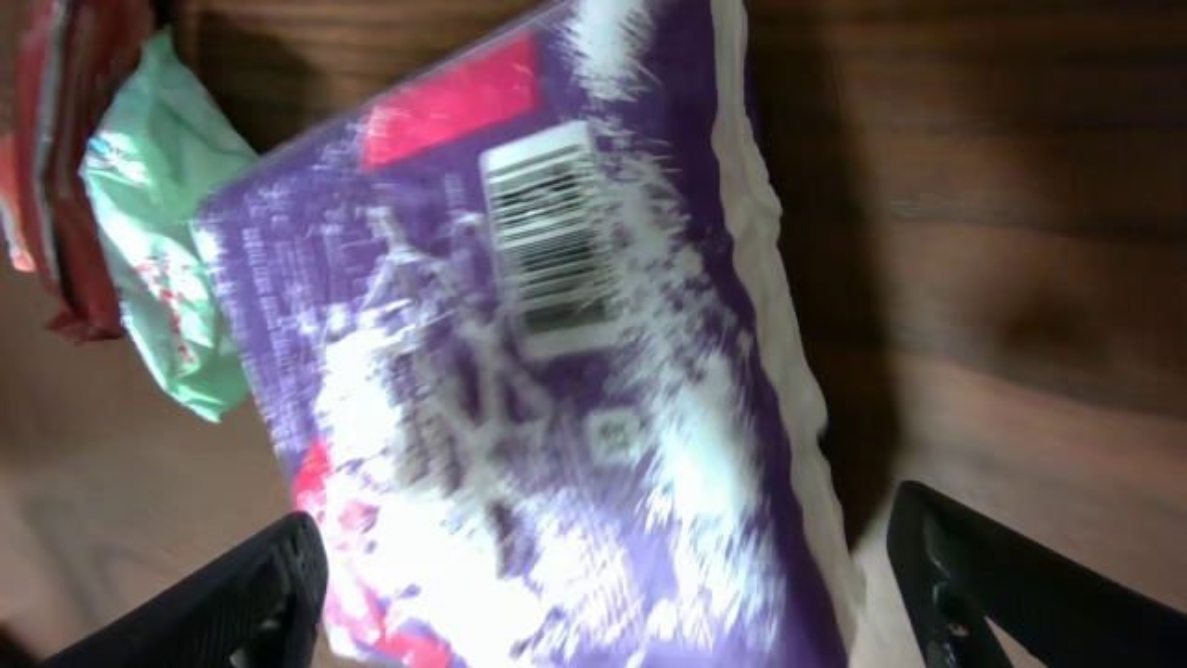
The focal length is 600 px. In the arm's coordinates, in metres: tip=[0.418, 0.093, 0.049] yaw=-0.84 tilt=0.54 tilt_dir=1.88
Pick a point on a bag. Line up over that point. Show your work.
Bag: pixel (501, 284)
Spot straight below the gripper: (598, 540)
Offset right in the picture ~ -0.015 m
Offset up in the picture ~ 0.042 m
Picture right, in the arm's axes = (cos(yaw), sin(yaw)) = (cos(-0.84), sin(-0.84)) = (0.667, -0.745)
Picture up, in the arm's axes = (-sin(yaw), cos(yaw)) = (0.745, 0.667)
Move = offset right * picture right + offset up * picture up = -0.015 * (0.667, -0.745) + 0.042 * (0.745, 0.667) = (0.021, 0.039) m
New position = tip + move = (0.418, 0.093) + (0.021, 0.039) = (0.439, 0.132) m
Length of the move = sqrt(0.021**2 + 0.039**2) = 0.044 m
Lined up already (within 0.02 m)? 0.044 >= 0.02, so no
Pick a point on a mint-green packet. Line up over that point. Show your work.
Mint-green packet: pixel (167, 149)
Spot straight below the gripper: (598, 540)
Offset right in the picture ~ -0.143 m
Offset up in the picture ~ 0.068 m
Picture right, in the arm's axes = (cos(yaw), sin(yaw)) = (cos(-0.84), sin(-0.84)) = (0.667, -0.745)
Picture up, in the arm's axes = (-sin(yaw), cos(yaw)) = (0.745, 0.667)
Move = offset right * picture right + offset up * picture up = -0.143 * (0.667, -0.745) + 0.068 * (0.745, 0.667) = (-0.045, 0.152) m
New position = tip + move = (0.418, 0.093) + (-0.045, 0.152) = (0.373, 0.245) m
Length of the move = sqrt((-0.045)**2 + 0.152**2) = 0.159 m
Lined up already (within 0.02 m)? 0.159 >= 0.02, so no
